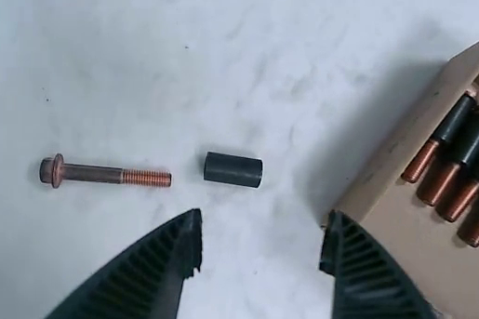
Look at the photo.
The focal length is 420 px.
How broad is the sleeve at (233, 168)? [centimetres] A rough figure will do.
2 cm or so.
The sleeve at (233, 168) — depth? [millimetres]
Looks like 249 mm.
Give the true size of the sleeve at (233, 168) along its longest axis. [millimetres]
Somewhere around 35 mm.
